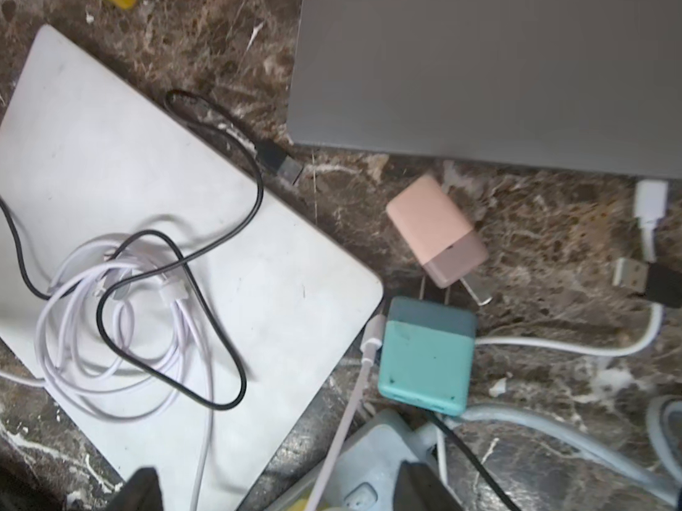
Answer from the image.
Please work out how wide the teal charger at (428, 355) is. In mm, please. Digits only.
41
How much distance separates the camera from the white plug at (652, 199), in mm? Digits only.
186
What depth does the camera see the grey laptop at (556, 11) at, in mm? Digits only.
195
